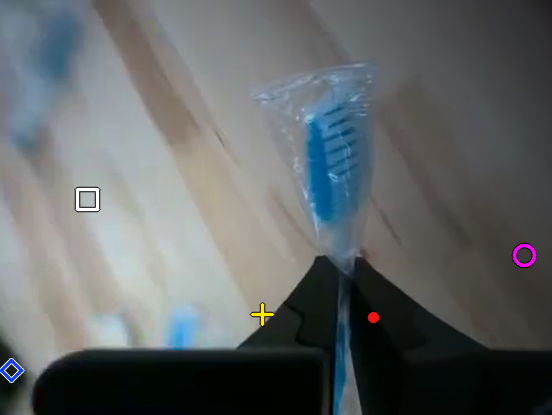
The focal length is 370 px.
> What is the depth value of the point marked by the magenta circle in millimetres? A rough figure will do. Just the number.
166
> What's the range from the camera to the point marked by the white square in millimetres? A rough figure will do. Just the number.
298
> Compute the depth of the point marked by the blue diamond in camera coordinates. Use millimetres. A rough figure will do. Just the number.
328
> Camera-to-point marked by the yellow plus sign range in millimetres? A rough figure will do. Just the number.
228
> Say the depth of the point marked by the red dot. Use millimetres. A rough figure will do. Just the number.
69
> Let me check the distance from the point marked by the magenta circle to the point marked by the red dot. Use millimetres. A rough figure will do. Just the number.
138
